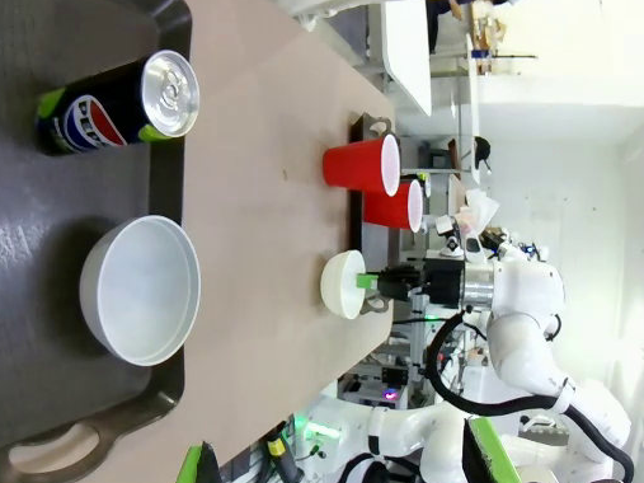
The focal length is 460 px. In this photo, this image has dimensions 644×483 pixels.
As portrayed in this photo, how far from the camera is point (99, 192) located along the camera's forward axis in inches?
13.27

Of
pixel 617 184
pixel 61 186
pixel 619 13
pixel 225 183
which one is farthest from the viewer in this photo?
pixel 617 184

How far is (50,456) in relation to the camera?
11.00 inches

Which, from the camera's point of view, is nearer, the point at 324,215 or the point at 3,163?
the point at 3,163

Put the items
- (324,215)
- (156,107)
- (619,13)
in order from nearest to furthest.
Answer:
(156,107), (324,215), (619,13)

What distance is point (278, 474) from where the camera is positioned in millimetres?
894

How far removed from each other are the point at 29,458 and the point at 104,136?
236mm

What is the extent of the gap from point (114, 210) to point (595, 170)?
469.3cm

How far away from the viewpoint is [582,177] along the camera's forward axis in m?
4.05

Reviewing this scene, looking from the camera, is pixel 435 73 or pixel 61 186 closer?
pixel 61 186

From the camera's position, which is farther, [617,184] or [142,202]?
[617,184]

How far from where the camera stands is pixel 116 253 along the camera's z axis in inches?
13.58

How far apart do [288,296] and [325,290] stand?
0.10m

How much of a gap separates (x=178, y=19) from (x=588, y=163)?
4.62m

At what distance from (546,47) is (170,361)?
4143 millimetres

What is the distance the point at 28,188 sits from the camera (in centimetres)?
27.4

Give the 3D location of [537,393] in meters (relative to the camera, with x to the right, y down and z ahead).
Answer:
(0.353, 0.244, 0.666)

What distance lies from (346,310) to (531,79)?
3.69m

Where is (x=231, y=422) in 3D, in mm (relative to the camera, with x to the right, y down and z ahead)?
(-109, 217, 518)

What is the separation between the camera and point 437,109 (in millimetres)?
3987

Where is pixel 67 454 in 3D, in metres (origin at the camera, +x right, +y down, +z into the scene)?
(-0.199, 0.164, 0.294)

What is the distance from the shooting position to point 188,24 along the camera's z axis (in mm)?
389

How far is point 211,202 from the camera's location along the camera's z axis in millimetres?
482
